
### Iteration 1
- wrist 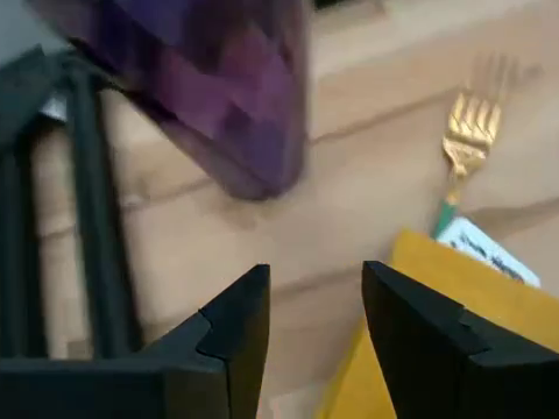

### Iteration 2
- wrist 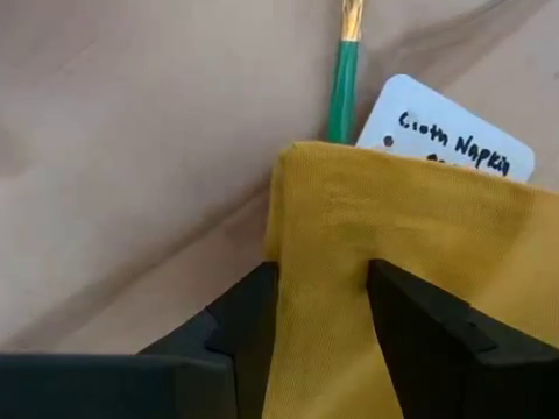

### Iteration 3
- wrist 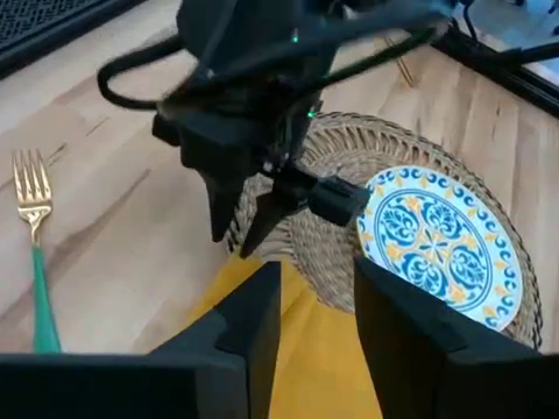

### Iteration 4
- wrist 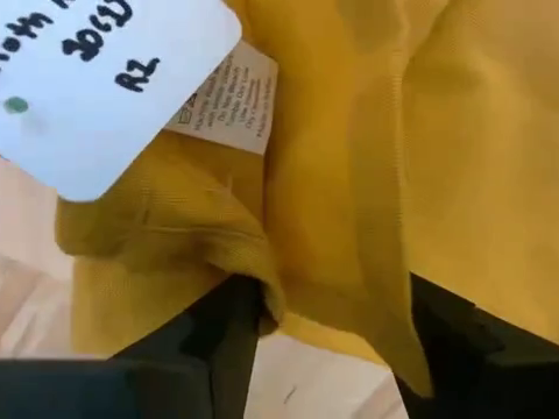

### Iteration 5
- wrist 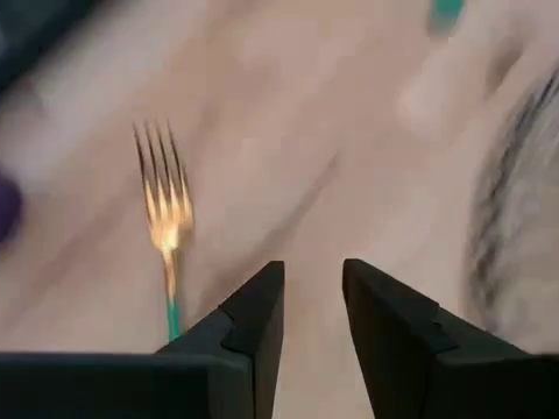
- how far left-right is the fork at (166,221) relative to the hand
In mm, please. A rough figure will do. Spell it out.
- Left seventy-eight millimetres.
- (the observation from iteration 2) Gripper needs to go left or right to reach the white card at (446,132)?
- Right.
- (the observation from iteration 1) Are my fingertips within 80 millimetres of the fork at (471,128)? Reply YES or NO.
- NO.
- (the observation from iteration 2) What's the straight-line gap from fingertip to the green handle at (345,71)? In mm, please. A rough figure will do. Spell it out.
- Fifty-eight millimetres.
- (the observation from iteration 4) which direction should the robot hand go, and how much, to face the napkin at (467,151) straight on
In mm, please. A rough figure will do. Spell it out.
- Right fifty-four millimetres and up thirty-one millimetres.
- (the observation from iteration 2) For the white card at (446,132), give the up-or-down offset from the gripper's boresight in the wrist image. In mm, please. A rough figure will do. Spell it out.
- Up forty-one millimetres.
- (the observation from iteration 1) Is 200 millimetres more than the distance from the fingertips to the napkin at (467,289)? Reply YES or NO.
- YES.
